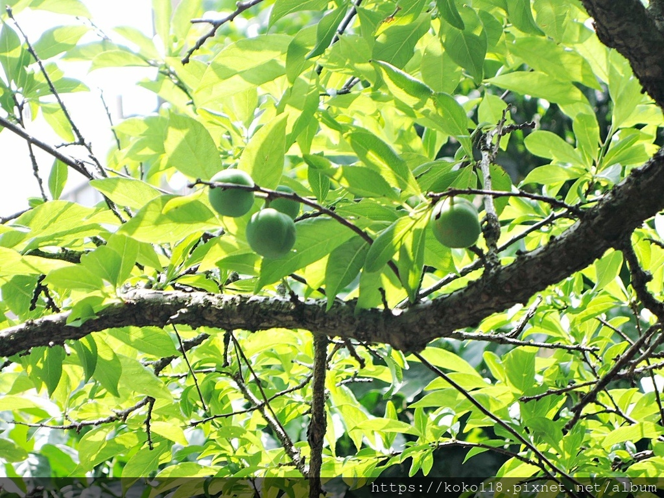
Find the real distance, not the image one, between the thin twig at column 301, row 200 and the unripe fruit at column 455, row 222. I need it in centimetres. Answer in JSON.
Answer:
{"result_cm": 9.7}
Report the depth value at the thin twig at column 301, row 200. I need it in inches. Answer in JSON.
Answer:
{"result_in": 22.1}
